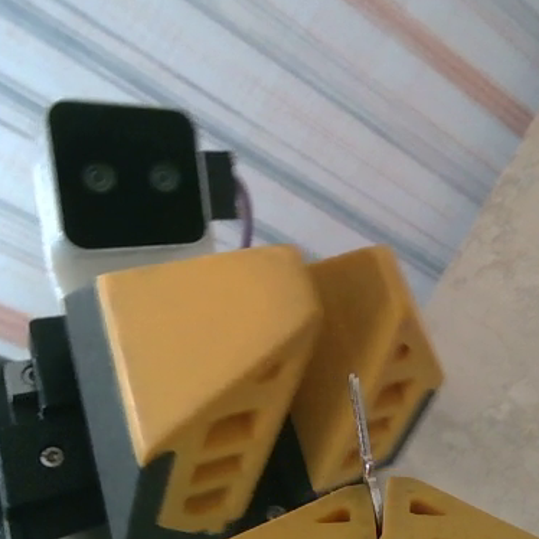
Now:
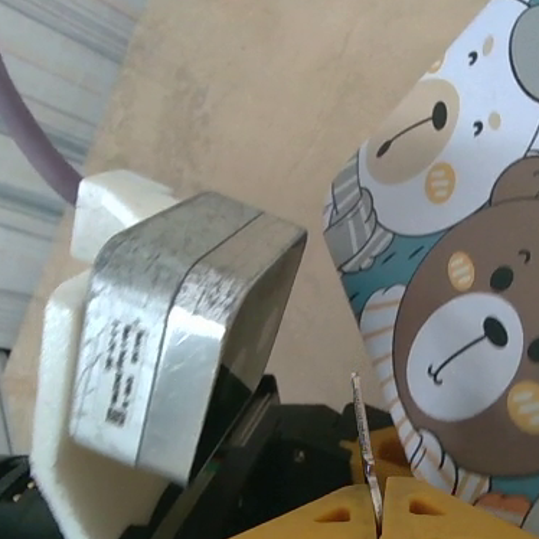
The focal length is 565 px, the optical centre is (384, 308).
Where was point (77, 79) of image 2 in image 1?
[440, 209]
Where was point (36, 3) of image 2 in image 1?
[428, 153]
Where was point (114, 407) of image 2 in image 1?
out of view
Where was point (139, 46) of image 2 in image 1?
[510, 182]
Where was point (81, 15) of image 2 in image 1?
[454, 161]
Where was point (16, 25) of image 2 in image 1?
[411, 168]
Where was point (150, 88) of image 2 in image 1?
[534, 209]
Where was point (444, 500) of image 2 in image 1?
on the gripper
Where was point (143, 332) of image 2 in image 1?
out of view
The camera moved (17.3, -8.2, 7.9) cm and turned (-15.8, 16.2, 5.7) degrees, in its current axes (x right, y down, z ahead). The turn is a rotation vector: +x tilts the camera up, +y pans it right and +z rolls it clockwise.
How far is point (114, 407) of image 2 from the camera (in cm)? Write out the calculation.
In image 1: out of view, so can't triangulate
Depth by eye ≈ 8.3 cm
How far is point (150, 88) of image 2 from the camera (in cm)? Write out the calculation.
In image 1: (534, 209)
Lens distortion: small
Corrected for the turn = (534, 209) rotated by (15.8, -16.2, -5.7) degrees = (357, 34)
Shift in x = 357 − 150 = 207 px
Pixels from centre = 357 − 384 = -27 px
Depth = (focal length × move right − pixels from centre × move ahead) ÷ shift = (565 × 17.3 − (-27) × 7.9) ÷ 207 = (9774.5 − (-213.3)) ÷ 207 = 9987.8 ÷ 207 = 48.3 cm
